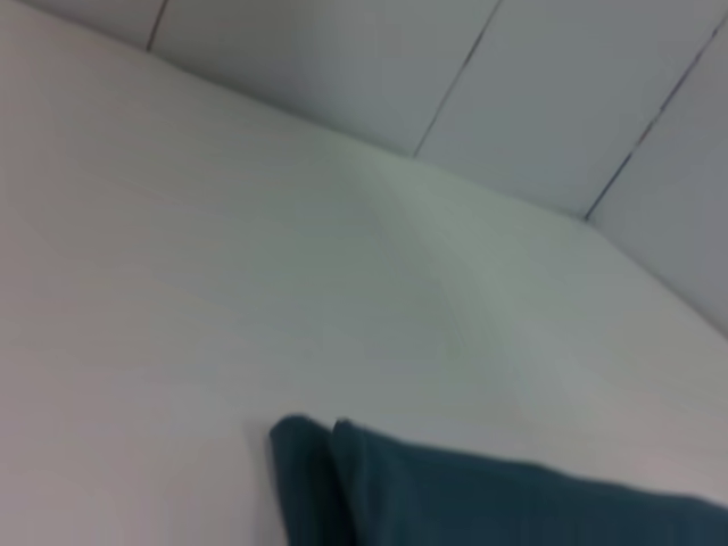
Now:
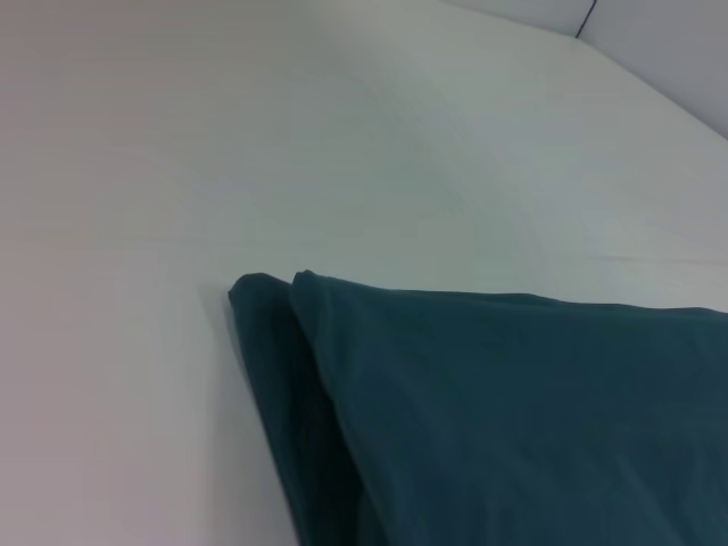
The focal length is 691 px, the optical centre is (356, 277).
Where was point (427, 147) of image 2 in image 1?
[449, 308]
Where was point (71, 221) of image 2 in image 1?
[138, 345]
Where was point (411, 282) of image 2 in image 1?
[432, 439]
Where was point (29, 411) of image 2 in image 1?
[91, 525]
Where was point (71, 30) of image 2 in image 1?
[148, 167]
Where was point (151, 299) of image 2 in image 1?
[202, 428]
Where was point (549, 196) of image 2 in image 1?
[559, 369]
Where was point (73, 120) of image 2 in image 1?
[146, 250]
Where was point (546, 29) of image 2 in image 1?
[558, 207]
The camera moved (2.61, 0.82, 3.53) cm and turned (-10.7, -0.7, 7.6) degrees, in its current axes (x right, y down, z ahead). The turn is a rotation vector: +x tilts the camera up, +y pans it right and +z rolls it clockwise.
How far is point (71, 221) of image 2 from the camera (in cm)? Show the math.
Same point in image 1: (138, 345)
Lens distortion: small
Without the rotation = (138, 345) rotated by (10.7, 0.7, -7.6) degrees = (151, 243)
Parallax in x = 151 - 71 = 80 px
Pixels from centre = 151 - 356 = -205 px
Depth = (focal length · move right - pixels from centre · move ahead) / parallax = (691 · 2.61 - (-205) · 3.53) / 80 = (1803.51 - (-723.65)) / 80 = 2527.16 / 80 = 31.6 cm
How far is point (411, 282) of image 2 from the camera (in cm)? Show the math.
Same point in image 1: (432, 439)
Lens distortion: small
Without the rotation = (432, 439) rotated by (10.7, 0.7, -7.6) degrees = (450, 296)
Parallax in x = 450 - 411 = 39 px
Pixels from centre = 450 - 356 = 94 px
Depth = (focal length · move right - pixels from centre · move ahead) / parallax = (691 · 2.61 - 94 · 3.53) / 39 = (1803.51 - 331.82) / 39 = 1471.69 / 39 = 37.7 cm
